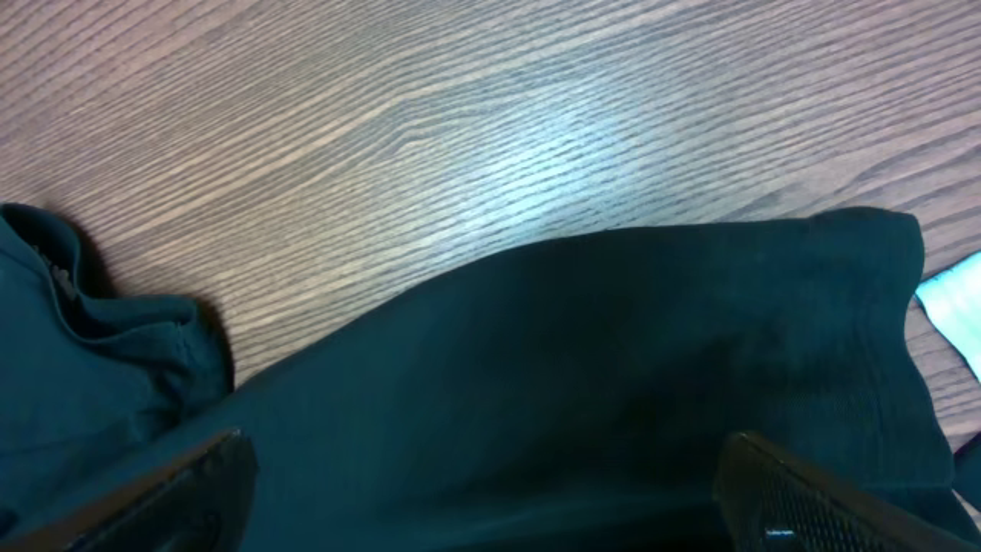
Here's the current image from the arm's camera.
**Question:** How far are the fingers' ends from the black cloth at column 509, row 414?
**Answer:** approx 14.2cm

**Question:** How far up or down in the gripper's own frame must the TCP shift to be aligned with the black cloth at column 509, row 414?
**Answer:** down: 8.6cm

